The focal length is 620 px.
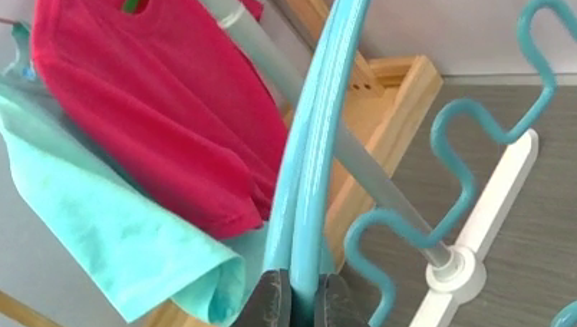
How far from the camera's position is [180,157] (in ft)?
1.844

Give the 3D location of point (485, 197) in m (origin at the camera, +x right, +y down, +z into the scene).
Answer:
(0.216, 0.037, 0.669)

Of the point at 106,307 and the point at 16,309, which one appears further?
the point at 106,307

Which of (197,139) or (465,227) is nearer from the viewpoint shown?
(197,139)

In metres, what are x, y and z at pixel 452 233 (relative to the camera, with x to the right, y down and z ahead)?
(0.186, 0.079, 0.690)

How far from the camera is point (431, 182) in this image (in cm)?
76.0

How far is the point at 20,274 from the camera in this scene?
2.535 ft

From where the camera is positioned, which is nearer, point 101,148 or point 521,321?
point 101,148

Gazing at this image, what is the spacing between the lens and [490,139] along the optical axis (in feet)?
2.441

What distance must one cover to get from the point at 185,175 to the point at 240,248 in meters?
0.083

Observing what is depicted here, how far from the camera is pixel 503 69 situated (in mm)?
808

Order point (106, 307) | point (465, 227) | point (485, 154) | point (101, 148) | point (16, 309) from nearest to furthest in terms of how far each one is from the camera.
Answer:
point (101, 148), point (16, 309), point (465, 227), point (485, 154), point (106, 307)

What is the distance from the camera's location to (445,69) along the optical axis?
2.867 ft

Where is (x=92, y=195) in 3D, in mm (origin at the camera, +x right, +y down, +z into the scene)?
(-130, 22, 418)

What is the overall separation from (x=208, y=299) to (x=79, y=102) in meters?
0.198

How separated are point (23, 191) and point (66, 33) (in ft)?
0.614

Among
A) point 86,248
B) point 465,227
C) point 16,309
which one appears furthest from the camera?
point 465,227

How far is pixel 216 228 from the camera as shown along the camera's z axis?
0.558 metres

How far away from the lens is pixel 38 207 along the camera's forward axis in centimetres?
41.1

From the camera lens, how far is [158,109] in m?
0.615

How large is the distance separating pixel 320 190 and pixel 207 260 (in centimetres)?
30.7

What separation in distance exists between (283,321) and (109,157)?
1.492ft

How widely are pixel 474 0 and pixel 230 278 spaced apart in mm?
481
